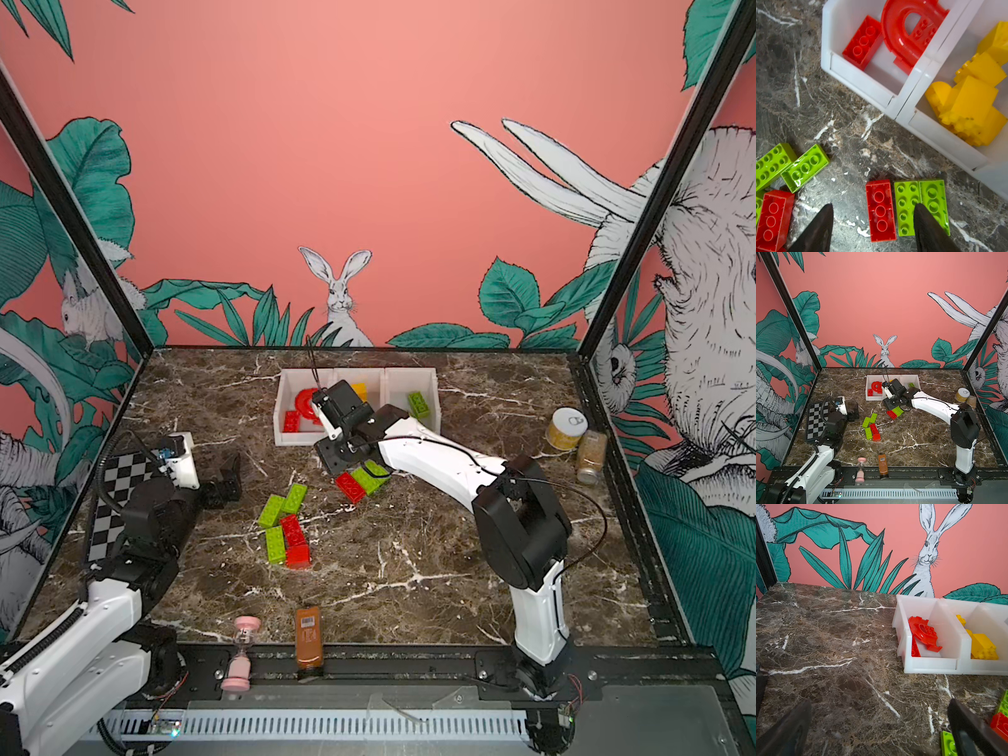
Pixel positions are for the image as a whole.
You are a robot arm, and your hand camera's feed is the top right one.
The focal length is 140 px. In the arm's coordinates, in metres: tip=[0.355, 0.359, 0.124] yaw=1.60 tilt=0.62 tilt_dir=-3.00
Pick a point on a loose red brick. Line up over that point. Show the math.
Loose red brick: at (881, 210)
Spot straight below the gripper: (876, 183)
Offset right in the image ~ 0.005 m
Offset up in the image ~ -0.031 m
Image right, in the arm's axes = (cos(yaw), sin(yaw)) = (cos(1.60), sin(1.60)) = (-0.029, 1.000)
Image up, in the arm's axes = (-sin(yaw), cos(yaw)) = (-1.000, -0.029)
Move = offset right * image right + offset up * image up = 0.005 * (-0.029, 1.000) + (-0.031) * (-1.000, -0.029) = (0.031, 0.006) m
New position = tip + move = (0.355, 0.359) + (0.031, 0.006) = (0.386, 0.365) m
Length of the move = sqrt(0.031**2 + 0.006**2) = 0.032 m
Lined up to begin with (within 0.02 m)? 0.032 >= 0.02, so no
